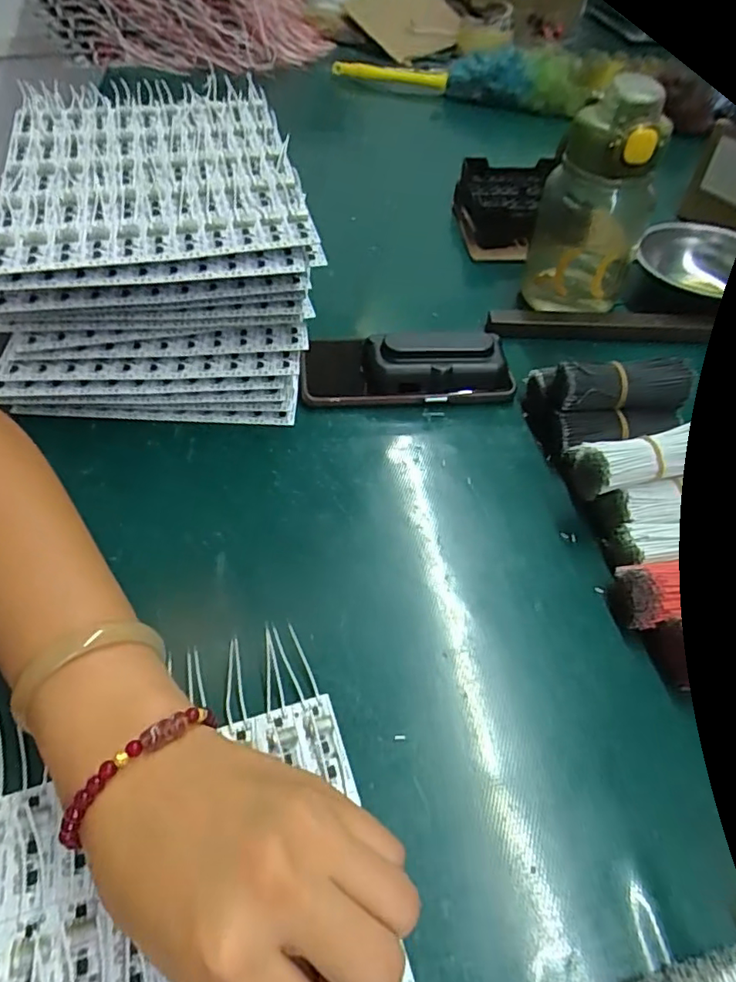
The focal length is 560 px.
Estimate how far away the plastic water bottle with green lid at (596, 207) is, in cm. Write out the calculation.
Endpoints: (640, 73), (564, 314)
True span ≈ 21.1 cm
Apparent span = √((640 - 564)² + (314 - 73)²) = 253 px
Depth = focal length × true span / apparent span = 560 × 21.1 / 253 = 46.7 cm
